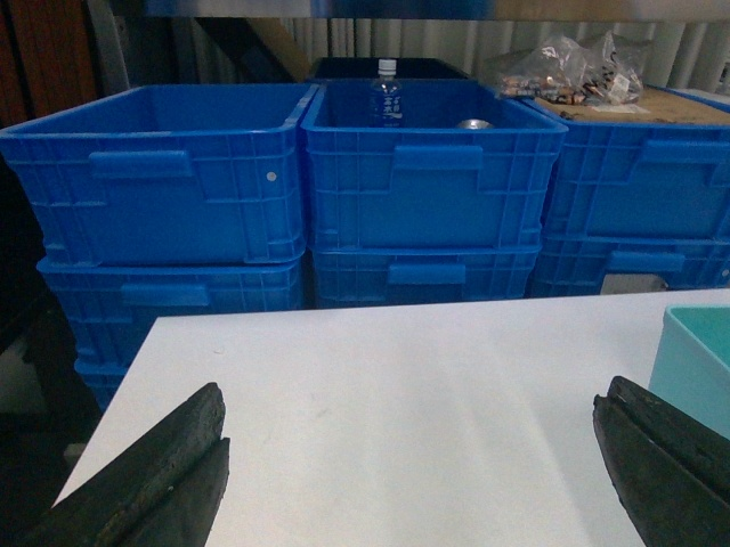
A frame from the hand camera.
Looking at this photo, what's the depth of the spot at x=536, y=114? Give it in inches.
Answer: 24.5 inches
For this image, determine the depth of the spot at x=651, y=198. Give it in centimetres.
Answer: 62.6 centimetres
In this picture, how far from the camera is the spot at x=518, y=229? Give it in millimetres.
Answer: 605 millimetres
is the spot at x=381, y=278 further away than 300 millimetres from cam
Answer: yes
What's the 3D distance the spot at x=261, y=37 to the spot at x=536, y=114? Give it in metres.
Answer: 0.901 metres
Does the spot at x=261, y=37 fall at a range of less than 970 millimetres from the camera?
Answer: no
